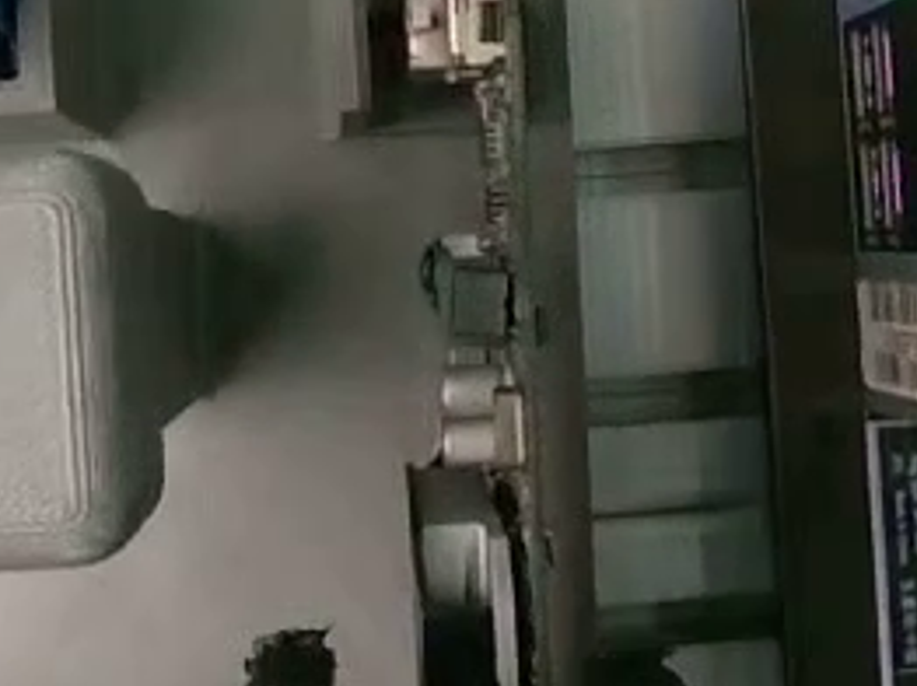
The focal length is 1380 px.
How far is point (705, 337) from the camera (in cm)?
24.0
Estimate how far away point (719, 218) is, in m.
0.239
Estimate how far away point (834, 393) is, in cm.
22.6
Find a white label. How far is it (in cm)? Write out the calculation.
Pixel: (908, 320)
Endpoints: (913, 285), (913, 397)
Apparent span = 397 - 285 = 112 px
Real span ≈ 1.7 cm
Distance = focal length · real span / apparent span = 1380 · 1.7 / 112 = 20.9 cm
